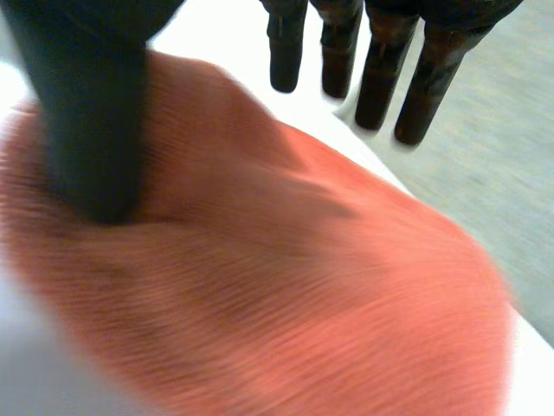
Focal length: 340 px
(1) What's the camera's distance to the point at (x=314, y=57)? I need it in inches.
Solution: 28.1 inches
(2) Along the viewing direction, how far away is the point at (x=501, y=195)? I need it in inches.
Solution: 22.4 inches
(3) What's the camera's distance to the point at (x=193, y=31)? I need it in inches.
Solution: 22.8 inches
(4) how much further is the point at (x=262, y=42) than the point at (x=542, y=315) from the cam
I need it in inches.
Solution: 5.9 inches
